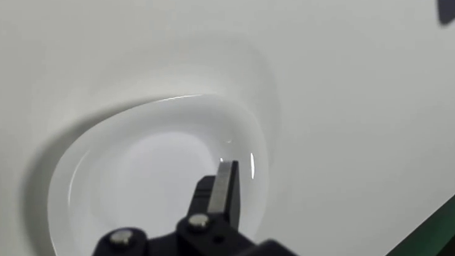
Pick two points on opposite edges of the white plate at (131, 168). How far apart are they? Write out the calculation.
Physical size ≈ 20.5 cm
Edges: (48, 213), (265, 151)
Apparent size = √((265 − 48)² + (213 − 151)²) = 226 px
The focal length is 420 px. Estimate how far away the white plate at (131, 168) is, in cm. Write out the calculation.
Depth = focal length × physical size / apparent size = 420 × 20.5 / 226 = 38.1 cm
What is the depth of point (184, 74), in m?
0.40
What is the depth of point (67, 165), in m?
0.34
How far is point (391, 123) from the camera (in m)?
0.60
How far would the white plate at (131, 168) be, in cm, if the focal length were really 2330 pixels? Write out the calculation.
Depth = focal length × physical size / apparent size = 2330 × 20.5 / 226 = 211.3 cm
